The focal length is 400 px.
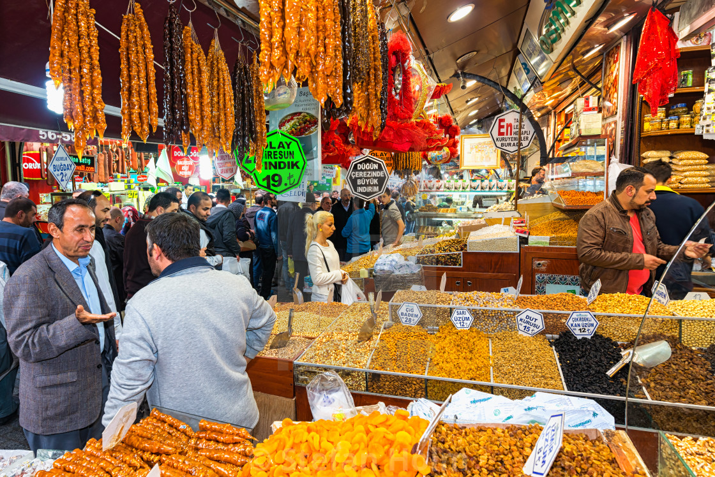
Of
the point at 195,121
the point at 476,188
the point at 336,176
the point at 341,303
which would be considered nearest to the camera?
the point at 195,121

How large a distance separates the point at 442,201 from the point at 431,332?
23.6ft

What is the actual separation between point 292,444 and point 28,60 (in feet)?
10.6

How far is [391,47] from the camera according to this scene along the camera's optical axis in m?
3.75

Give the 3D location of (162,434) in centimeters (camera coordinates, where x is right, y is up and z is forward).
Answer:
(-76, -77, 156)

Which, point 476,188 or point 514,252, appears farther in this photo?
point 476,188

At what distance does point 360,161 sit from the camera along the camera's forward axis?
4590 mm

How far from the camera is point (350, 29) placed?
7.74 ft

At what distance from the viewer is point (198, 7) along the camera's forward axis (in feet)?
9.09

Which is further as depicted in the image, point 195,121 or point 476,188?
point 476,188

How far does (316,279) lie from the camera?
13.1ft

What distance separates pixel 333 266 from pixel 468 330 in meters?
1.69

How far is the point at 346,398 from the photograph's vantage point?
80.5 inches

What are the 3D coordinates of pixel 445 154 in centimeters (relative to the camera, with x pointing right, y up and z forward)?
(169, 160, 762)

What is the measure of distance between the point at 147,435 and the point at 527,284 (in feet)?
15.0

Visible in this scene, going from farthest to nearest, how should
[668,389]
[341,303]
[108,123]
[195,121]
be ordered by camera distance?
[108,123]
[341,303]
[195,121]
[668,389]

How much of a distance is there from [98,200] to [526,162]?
15285 millimetres

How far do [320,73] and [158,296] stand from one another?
1.34 meters

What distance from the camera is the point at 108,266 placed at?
11.0ft

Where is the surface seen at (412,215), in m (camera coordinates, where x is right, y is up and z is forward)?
(1.08, 0.44, 7.84)

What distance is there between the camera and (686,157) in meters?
4.59

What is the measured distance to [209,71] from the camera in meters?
2.85

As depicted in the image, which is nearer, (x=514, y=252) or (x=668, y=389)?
(x=668, y=389)
